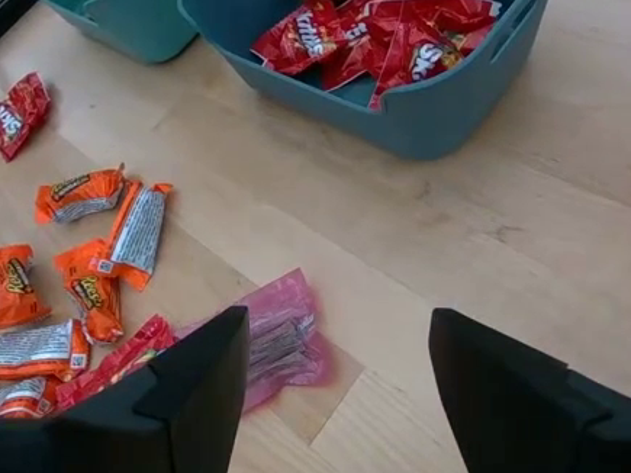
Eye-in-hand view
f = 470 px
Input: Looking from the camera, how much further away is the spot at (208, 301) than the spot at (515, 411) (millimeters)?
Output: about 211 millimetres
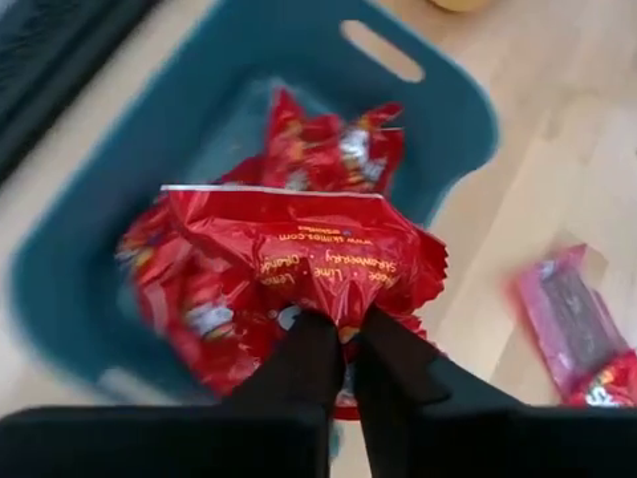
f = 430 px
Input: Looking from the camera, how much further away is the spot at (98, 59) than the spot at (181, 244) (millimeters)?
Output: about 44 millimetres
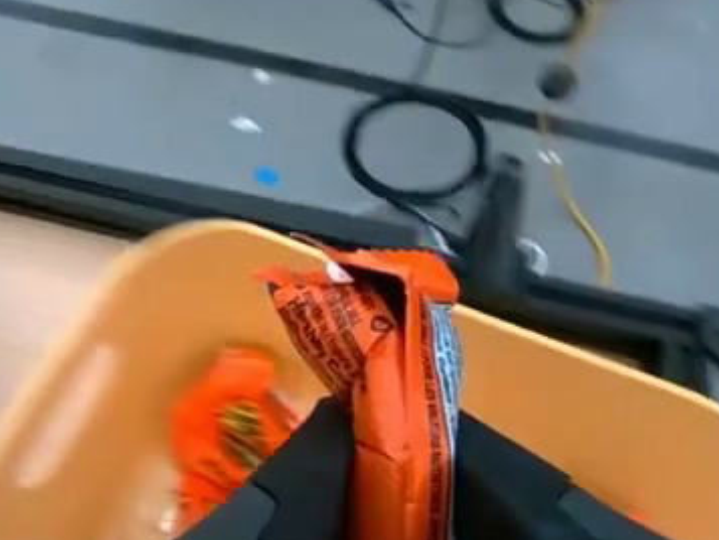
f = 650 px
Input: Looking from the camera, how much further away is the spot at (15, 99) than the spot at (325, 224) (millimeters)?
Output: about 1198 millimetres
